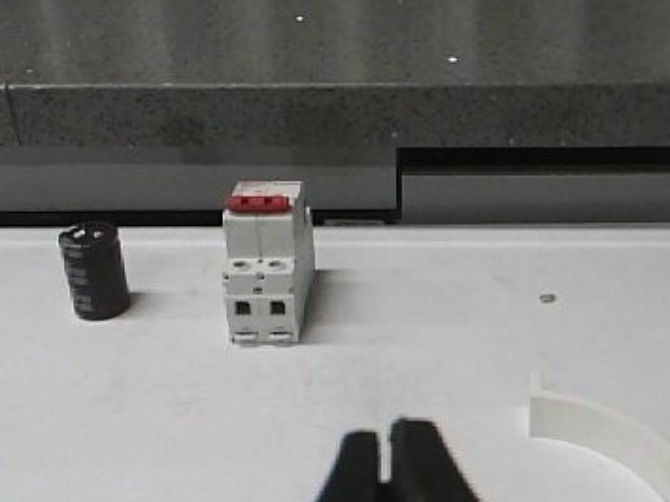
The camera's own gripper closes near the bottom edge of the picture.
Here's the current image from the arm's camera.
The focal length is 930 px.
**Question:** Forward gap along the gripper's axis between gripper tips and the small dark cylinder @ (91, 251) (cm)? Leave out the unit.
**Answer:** 35.2

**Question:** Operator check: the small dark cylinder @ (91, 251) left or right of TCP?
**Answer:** left

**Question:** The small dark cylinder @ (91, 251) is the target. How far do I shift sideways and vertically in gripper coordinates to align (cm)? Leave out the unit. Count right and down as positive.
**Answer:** (-15.6, 10.2)

